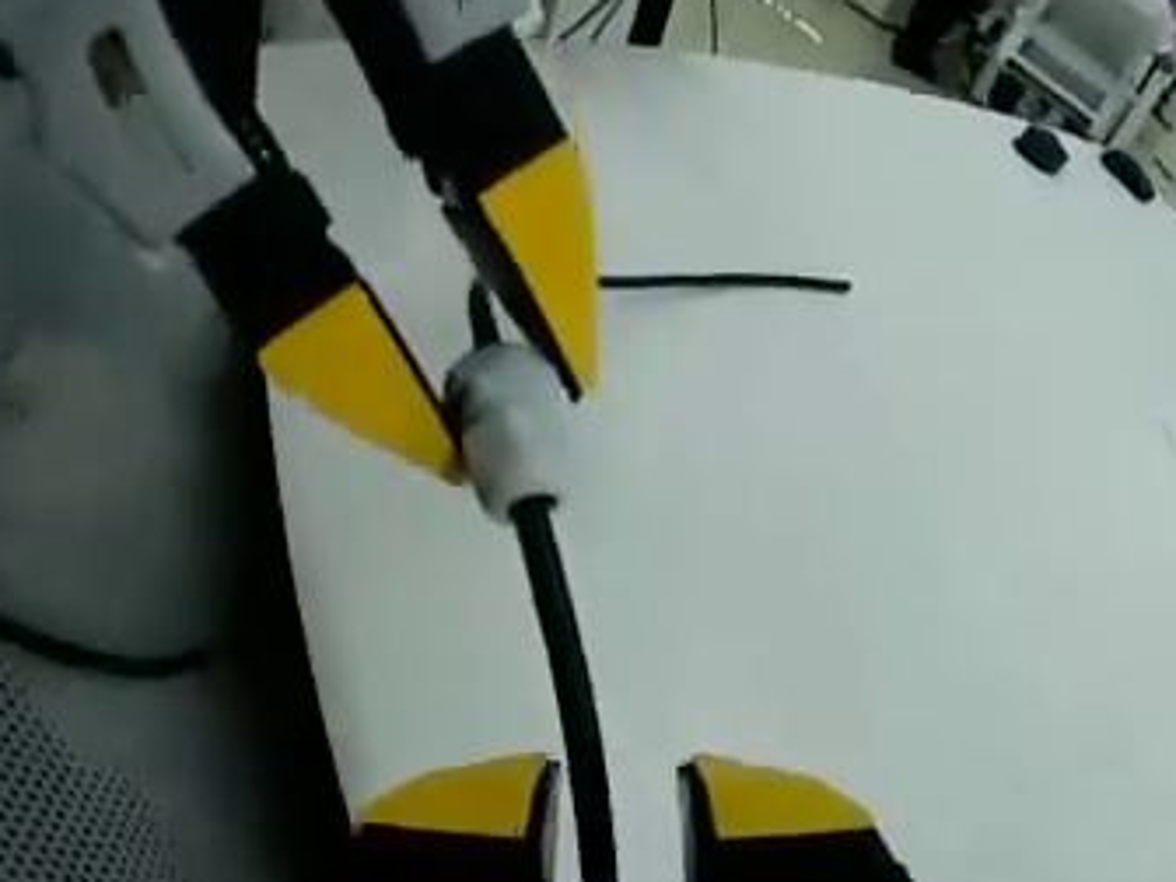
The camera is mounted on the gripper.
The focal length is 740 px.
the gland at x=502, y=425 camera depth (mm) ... 119
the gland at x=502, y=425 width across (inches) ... 0.8
